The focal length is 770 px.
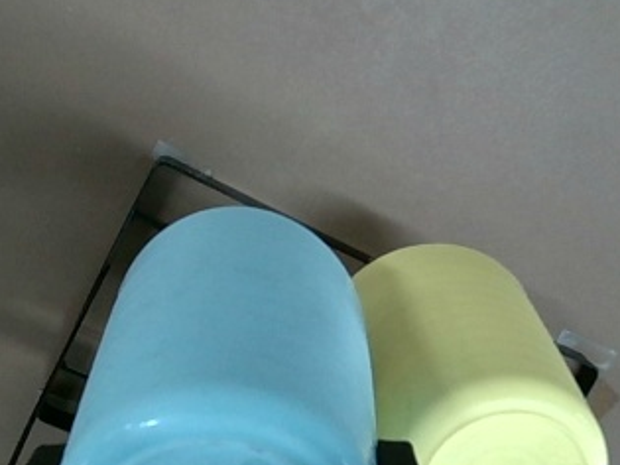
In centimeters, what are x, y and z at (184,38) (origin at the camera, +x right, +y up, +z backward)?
(-5.3, 8.1, -31.4)

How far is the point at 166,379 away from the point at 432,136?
9.24 inches

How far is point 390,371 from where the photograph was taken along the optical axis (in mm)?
222

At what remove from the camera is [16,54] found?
1.009 feet

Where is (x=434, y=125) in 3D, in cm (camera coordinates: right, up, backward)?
(5.4, 4.8, -33.8)

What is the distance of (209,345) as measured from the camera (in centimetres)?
13.7

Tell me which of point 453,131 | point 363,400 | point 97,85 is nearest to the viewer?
point 363,400

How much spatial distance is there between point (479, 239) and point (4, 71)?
0.726 ft

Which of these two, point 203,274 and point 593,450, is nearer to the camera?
point 203,274

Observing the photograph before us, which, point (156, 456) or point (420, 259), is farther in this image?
point (420, 259)

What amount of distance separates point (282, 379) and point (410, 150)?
22.3cm

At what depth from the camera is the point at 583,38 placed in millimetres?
336

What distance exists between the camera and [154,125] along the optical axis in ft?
1.06

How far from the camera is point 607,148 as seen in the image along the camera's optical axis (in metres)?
0.35

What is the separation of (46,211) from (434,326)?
18.4 cm

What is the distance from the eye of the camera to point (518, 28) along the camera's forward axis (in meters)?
0.33

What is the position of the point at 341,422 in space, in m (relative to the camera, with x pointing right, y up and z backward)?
(0.005, -0.032, -0.131)

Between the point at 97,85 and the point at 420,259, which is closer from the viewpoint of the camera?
the point at 420,259

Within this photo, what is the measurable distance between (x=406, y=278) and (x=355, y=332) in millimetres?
86

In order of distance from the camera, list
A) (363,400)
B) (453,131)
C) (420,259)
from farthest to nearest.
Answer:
(453,131) > (420,259) > (363,400)

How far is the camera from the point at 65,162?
32.2 centimetres

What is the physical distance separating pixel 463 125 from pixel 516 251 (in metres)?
0.07

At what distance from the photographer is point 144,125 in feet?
1.06
